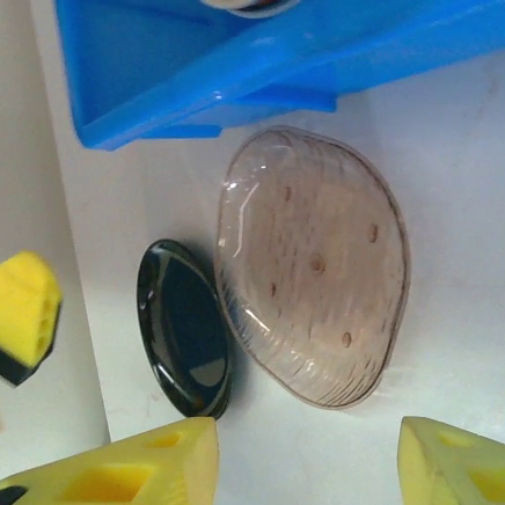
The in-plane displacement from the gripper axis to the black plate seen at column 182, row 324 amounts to 0.103 m left and 0.131 m down.
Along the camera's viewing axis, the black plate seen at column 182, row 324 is 0.376 m out.
